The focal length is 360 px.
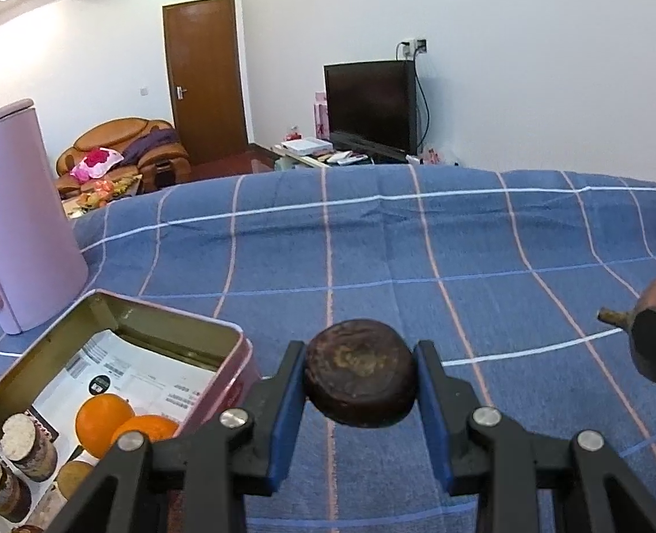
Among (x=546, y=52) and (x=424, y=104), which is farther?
(x=424, y=104)

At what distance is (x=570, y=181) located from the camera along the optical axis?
1.019ft

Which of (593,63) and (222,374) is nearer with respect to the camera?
(222,374)

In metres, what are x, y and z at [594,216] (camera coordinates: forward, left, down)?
(0.291, -0.278, -0.053)

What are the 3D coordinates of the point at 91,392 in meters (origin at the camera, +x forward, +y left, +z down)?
(0.194, 0.167, 0.087)

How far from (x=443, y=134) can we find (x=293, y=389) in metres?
1.607

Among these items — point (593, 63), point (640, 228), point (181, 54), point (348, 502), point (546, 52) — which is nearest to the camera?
point (348, 502)

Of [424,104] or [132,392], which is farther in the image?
[424,104]

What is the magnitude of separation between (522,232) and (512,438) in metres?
0.285

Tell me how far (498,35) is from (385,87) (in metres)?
0.605

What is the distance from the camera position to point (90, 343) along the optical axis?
22.2 centimetres

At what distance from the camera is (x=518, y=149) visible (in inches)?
45.01

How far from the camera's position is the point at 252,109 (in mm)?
3889

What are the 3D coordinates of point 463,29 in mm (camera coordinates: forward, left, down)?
(1126, -534, -976)

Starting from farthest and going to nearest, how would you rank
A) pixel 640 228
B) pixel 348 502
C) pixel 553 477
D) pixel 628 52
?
pixel 628 52, pixel 640 228, pixel 348 502, pixel 553 477

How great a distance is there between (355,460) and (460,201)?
0.816 feet

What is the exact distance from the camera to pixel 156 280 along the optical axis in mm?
314

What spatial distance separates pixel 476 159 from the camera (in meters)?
1.346

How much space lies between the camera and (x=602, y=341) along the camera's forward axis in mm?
190

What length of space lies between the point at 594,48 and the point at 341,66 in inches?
52.10

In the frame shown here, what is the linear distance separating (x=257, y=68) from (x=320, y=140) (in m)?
1.989

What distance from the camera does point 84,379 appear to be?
20.3 centimetres

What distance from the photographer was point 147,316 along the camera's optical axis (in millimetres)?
212
